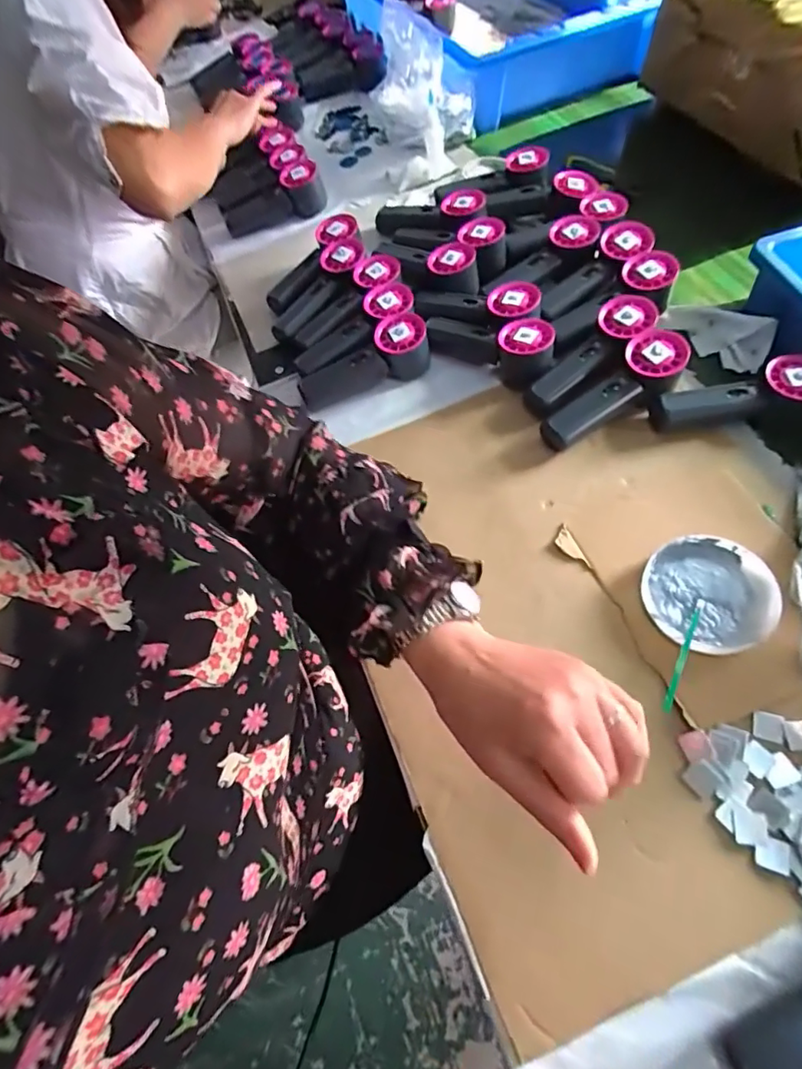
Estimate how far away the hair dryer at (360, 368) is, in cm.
61.8
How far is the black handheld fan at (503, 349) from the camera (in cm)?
60.1
